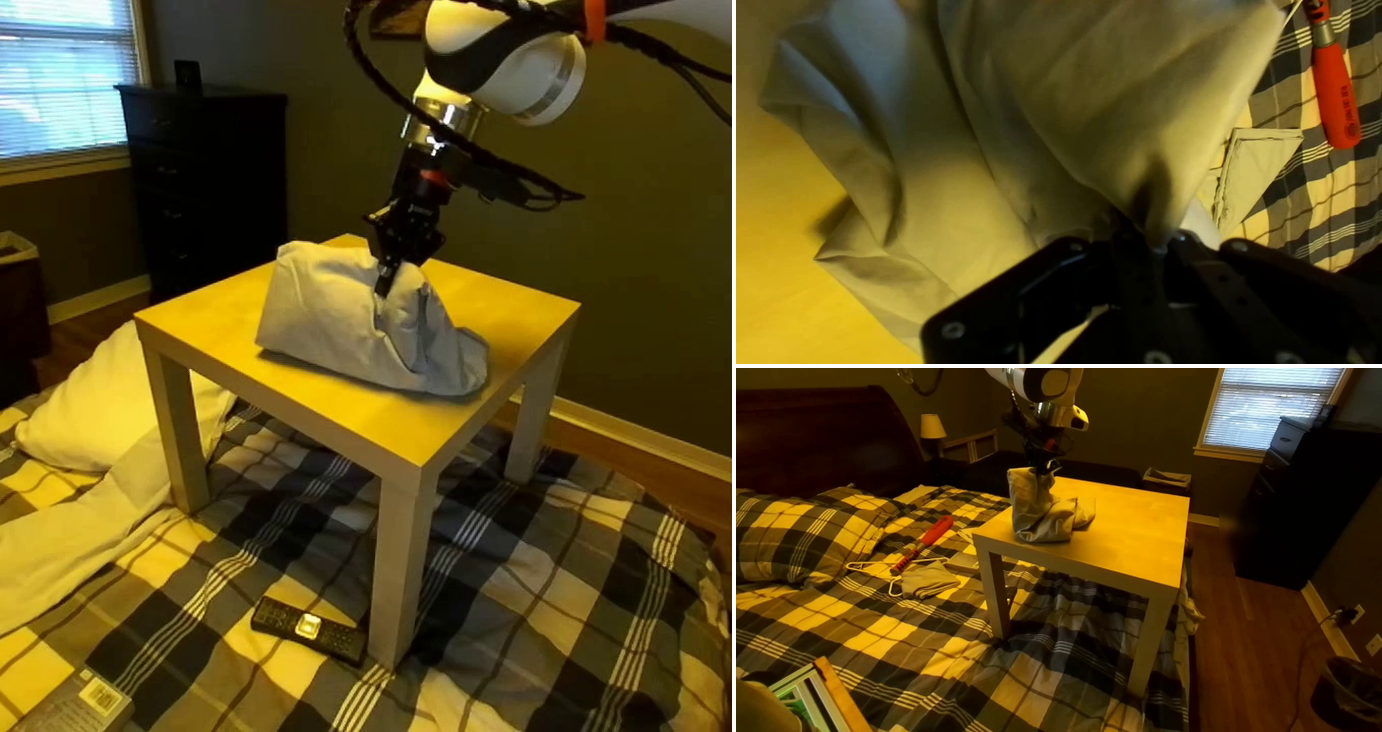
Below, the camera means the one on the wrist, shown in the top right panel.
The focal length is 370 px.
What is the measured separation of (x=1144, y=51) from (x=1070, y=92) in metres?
0.032

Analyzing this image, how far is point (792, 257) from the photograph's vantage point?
0.777 feet

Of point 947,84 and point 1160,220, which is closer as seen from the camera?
point 1160,220

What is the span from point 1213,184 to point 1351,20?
463 millimetres

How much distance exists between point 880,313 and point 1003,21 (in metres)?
0.197

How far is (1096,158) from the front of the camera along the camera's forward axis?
135 millimetres

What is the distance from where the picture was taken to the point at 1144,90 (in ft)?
0.430

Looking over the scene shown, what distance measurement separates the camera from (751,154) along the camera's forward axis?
0.691 ft

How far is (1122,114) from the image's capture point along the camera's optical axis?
5.22 inches

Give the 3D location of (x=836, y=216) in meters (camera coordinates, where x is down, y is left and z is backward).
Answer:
(0.021, 0.143, -0.237)

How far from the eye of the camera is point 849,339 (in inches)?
10.63

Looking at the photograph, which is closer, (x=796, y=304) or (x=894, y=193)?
(x=894, y=193)

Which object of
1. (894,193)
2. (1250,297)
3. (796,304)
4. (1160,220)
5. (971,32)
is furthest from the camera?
(796,304)

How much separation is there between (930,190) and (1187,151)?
148 mm

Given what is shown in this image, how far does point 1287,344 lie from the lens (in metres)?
0.072

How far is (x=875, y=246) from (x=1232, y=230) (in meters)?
0.926

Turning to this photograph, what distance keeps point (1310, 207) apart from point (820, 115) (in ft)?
3.785

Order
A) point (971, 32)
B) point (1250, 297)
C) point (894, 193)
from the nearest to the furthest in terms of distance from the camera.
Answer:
point (1250, 297), point (971, 32), point (894, 193)

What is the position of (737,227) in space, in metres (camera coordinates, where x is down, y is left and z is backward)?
(0.026, 0.193, -0.221)

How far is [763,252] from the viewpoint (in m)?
0.231

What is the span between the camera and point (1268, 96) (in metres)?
0.849

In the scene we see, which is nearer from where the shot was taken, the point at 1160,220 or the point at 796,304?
the point at 1160,220

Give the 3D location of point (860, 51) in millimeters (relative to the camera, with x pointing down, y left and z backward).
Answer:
(-68, 102, -188)
